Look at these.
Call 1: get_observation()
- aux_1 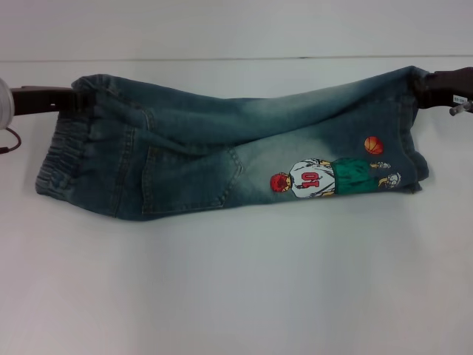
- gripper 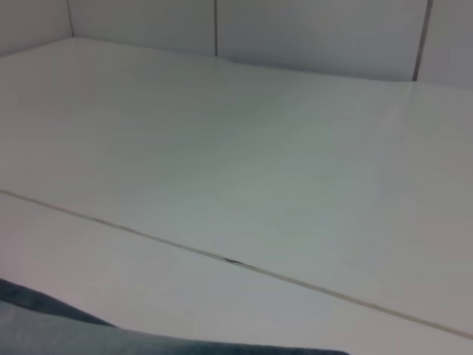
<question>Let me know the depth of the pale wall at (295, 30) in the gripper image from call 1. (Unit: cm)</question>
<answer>85.9</answer>
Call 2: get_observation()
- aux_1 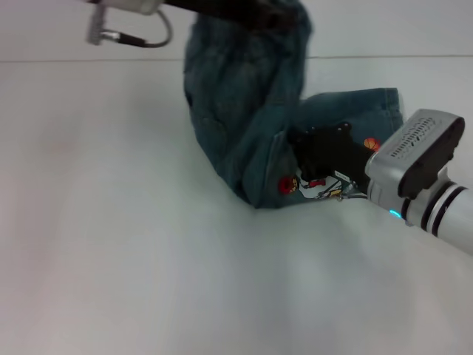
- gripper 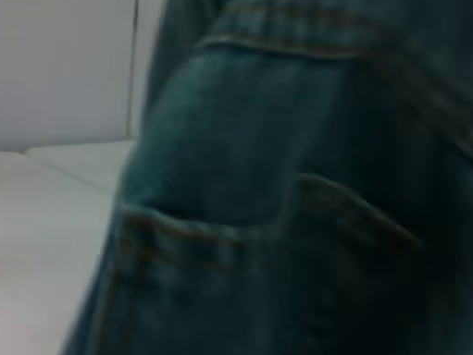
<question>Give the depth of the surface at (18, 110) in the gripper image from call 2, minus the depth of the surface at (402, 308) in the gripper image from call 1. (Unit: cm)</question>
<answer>43.8</answer>
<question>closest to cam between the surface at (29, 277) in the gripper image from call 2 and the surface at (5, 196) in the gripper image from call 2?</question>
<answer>surface at (29, 277) in the gripper image from call 2</answer>
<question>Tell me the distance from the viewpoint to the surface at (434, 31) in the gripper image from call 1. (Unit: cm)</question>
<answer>77.4</answer>
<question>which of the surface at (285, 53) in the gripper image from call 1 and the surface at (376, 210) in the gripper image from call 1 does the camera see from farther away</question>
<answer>surface at (285, 53) in the gripper image from call 1</answer>
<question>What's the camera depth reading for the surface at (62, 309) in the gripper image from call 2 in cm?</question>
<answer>36.5</answer>
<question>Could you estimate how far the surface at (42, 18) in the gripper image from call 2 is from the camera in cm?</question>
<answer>75.4</answer>
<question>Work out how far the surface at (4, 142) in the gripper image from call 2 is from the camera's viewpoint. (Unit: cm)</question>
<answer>76.7</answer>
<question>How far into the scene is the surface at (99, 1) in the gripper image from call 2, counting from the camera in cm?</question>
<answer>80.6</answer>
